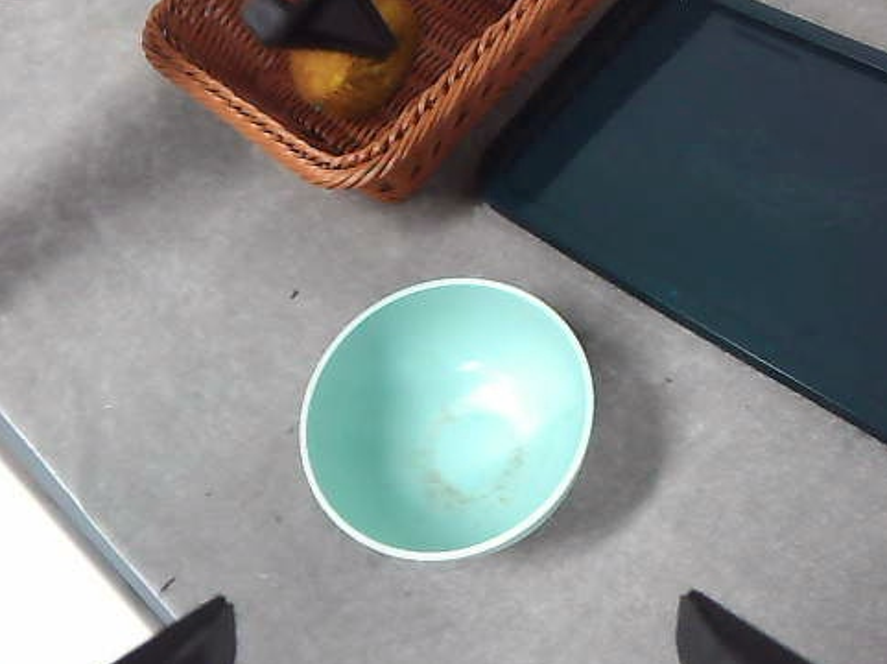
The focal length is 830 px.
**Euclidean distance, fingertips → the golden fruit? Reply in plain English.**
36.6 centimeters, roughly.

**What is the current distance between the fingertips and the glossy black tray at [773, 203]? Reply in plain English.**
Looks like 32.0 centimeters.

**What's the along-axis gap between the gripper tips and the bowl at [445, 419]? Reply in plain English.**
25.3 centimeters or so.

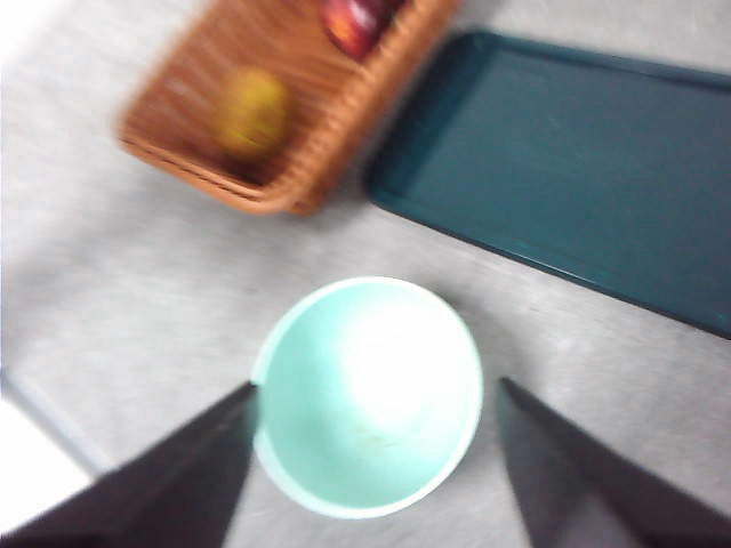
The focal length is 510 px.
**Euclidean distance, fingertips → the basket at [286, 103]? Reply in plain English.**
30.8 centimeters, roughly.

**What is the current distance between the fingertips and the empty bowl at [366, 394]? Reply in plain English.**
Looks like 19.5 centimeters.

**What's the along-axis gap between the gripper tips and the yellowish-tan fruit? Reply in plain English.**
28.1 centimeters or so.

